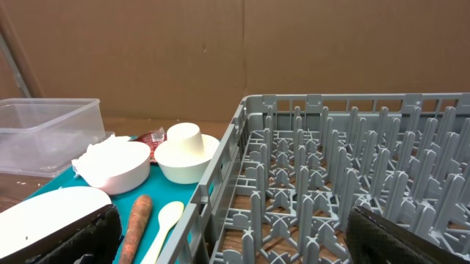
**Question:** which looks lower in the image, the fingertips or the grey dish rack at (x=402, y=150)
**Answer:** the fingertips

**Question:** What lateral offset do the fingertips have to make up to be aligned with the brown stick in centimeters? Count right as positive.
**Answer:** -13.0

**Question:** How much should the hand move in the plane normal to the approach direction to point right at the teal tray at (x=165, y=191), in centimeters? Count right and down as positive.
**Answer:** [-11.5, 18.8]

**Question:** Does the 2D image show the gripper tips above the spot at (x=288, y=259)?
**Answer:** yes

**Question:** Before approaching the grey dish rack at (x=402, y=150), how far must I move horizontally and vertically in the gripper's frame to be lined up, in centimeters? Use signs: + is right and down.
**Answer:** [27.5, 11.9]

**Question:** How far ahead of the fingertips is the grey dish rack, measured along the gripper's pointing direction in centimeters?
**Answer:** 26.9

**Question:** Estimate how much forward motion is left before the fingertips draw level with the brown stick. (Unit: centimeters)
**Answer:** 18.4

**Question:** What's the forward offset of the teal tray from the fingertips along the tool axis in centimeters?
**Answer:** 25.0

